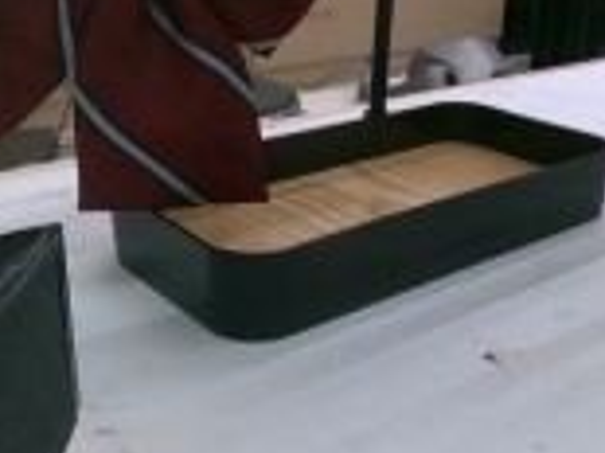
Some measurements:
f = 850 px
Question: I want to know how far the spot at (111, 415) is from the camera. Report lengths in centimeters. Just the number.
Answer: 23

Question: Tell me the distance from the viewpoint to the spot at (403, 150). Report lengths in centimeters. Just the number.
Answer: 41

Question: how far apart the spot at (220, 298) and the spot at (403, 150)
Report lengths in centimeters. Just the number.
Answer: 17

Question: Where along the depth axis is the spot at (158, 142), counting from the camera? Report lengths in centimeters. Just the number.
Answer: 27

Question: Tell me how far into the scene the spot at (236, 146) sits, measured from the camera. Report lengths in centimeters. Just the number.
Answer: 28

